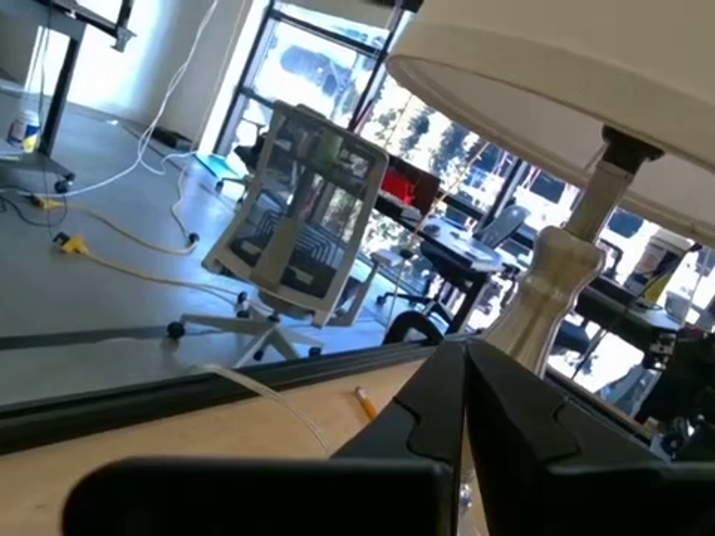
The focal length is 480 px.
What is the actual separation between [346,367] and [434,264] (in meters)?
2.094

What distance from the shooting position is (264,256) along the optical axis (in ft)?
5.809

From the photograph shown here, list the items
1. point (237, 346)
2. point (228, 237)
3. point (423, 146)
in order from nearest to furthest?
point (228, 237) < point (237, 346) < point (423, 146)

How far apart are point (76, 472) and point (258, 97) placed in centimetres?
441.5

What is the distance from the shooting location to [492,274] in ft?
7.511

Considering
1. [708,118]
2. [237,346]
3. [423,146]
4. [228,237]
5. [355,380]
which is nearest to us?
[708,118]

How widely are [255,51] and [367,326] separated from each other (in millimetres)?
2851

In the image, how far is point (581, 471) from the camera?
0.047 metres

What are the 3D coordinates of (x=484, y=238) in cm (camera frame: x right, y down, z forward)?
(88.9, -20.2, 329.0)

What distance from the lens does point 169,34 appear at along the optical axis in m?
4.053

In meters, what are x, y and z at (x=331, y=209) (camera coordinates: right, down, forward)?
(-0.087, -0.206, 1.715)

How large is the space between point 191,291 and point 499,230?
78.83 inches

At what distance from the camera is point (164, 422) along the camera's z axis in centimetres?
36.2

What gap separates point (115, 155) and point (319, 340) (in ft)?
8.379

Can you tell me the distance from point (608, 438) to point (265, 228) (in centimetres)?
178.2

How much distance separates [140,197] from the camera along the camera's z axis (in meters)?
3.318

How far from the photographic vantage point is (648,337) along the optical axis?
3.192ft

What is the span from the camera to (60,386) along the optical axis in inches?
61.01

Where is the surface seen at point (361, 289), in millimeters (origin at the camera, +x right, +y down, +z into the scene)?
(19, 86, 1924)

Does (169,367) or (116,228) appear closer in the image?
(169,367)

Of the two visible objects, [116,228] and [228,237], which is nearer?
[228,237]

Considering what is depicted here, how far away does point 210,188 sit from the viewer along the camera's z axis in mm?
4203

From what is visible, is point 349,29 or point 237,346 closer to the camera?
point 237,346
